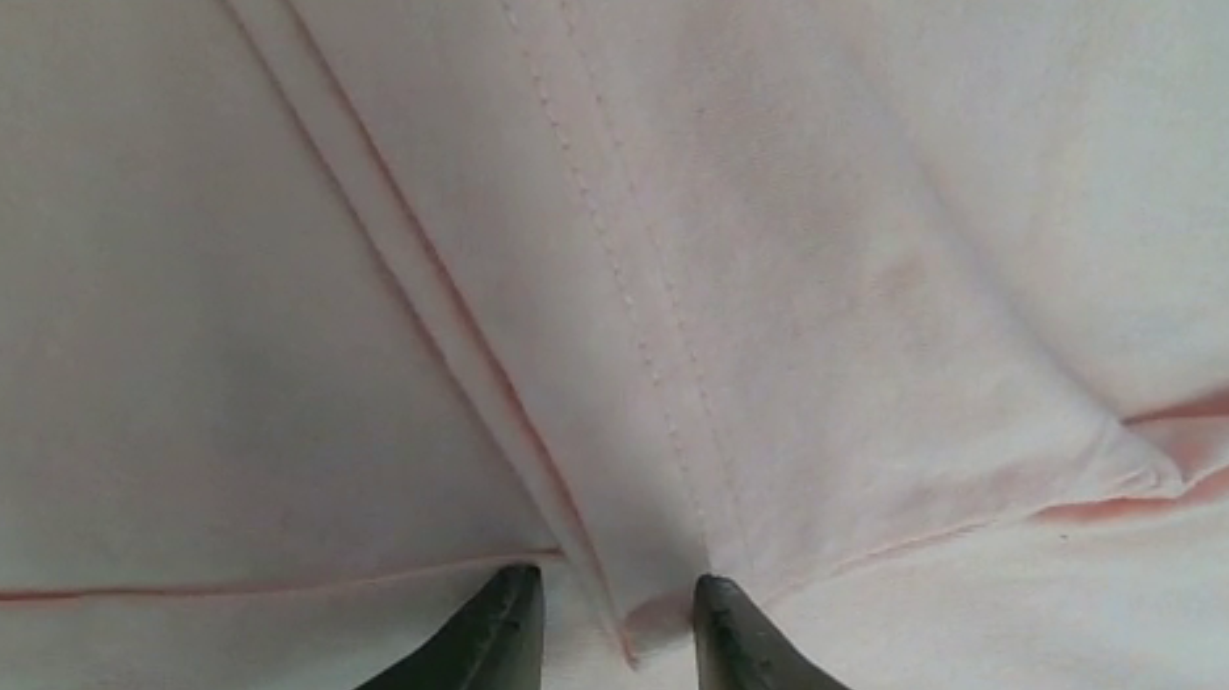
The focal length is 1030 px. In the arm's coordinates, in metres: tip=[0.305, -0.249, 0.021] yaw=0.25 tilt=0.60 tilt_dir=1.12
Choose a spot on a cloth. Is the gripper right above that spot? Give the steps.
Cloth: at (925, 234)
Spot straight below the gripper: (606, 594)
Gap right in the image ≈ 0.050 m
Gap up in the image ≈ 0.050 m
Image right, in the arm's axes = (cos(yaw), sin(yaw)) = (cos(0.25), sin(0.25)) = (0.969, 0.247)
Image up, in the arm's axes = (-sin(yaw), cos(yaw)) = (-0.247, 0.969)
Move = gap right × image right + gap up × image up = 0.050 × (0.969, 0.247) + 0.050 × (-0.247, 0.969) = (0.036, 0.061) m
Target = tip + move = (0.305, -0.249) + (0.036, 0.061) = (0.341, -0.188) m
Distance to move = √(0.036² + 0.061²) = 0.071 m
Lined up (within 0.02 m)? 0.071 ≥ 0.02, so no
